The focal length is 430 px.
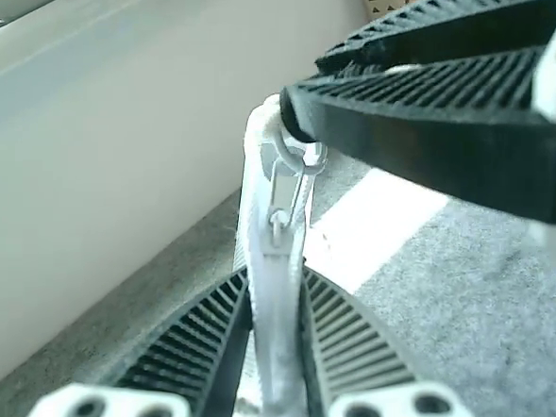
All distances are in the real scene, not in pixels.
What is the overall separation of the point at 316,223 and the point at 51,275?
271 mm

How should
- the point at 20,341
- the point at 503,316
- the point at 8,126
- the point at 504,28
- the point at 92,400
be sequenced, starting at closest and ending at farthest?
the point at 92,400 < the point at 504,28 < the point at 503,316 < the point at 8,126 < the point at 20,341

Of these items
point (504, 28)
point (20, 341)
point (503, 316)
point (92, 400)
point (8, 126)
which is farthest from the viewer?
point (20, 341)

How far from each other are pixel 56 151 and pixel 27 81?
0.065m

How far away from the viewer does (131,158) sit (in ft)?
1.452

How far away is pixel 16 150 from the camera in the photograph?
0.380 meters

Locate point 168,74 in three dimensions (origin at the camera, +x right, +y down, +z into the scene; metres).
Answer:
(-0.112, -0.138, 0.437)

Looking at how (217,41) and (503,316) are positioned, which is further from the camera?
(217,41)

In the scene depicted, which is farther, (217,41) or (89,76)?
(217,41)

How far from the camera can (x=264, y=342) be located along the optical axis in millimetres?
125

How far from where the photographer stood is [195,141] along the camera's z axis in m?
0.480

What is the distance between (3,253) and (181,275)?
16.5cm

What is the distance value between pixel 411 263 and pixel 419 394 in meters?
0.271

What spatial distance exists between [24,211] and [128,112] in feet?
0.443

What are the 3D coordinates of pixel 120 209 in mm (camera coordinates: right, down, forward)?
(-167, 1, 452)

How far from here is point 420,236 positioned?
0.357 meters

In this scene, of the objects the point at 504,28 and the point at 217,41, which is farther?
the point at 217,41

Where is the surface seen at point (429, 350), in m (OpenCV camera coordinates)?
(0.098, 0.092, 0.278)

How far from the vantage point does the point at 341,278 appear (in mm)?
355

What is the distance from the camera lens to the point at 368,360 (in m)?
0.093

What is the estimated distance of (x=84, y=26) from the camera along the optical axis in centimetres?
37.6

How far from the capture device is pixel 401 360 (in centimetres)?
9.0

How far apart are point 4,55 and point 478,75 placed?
0.373 meters
